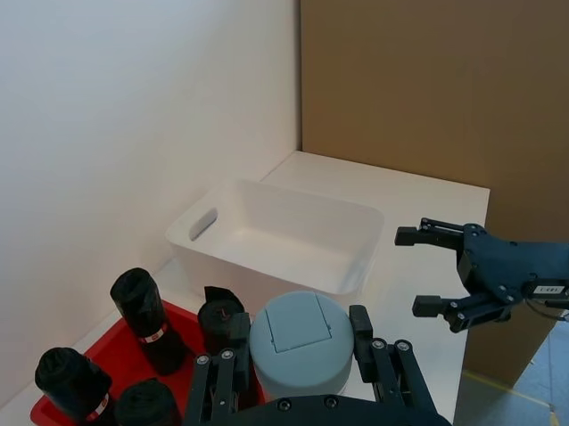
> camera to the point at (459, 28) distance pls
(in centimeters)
66.3
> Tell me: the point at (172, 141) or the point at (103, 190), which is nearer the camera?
point at (103, 190)
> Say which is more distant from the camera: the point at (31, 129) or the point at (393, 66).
point at (393, 66)
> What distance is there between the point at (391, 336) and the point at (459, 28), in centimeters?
58.6
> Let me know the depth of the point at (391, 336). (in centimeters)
49.9
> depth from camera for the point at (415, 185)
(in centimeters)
81.1
